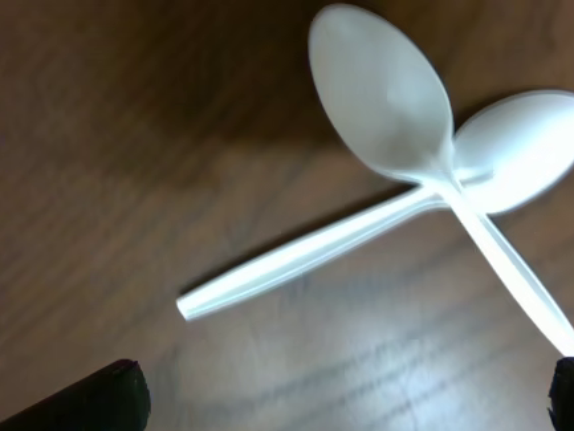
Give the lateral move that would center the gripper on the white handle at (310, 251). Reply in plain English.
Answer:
About 1.2 centimetres to the left, I think.
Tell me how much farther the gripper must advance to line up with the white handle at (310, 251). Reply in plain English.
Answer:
Around 7.4 centimetres to go.
